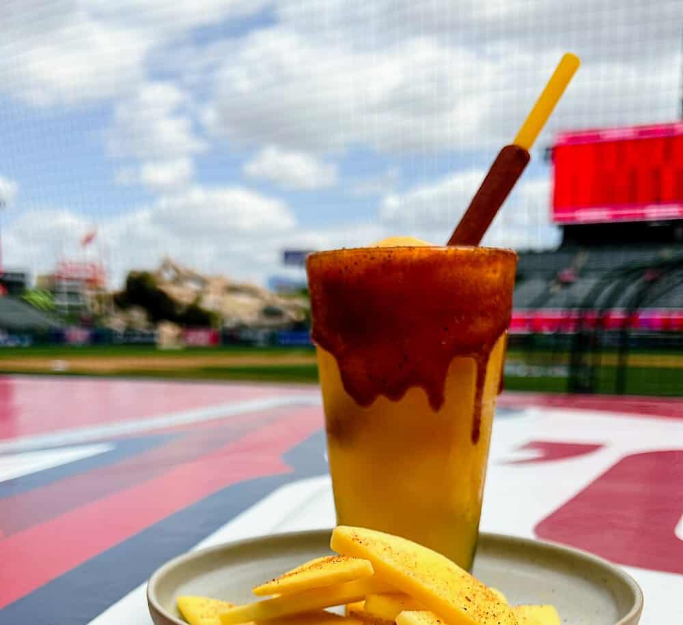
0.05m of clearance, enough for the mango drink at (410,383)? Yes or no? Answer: No
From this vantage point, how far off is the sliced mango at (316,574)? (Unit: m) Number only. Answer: 0.420
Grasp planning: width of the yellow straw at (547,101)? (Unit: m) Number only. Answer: 0.009
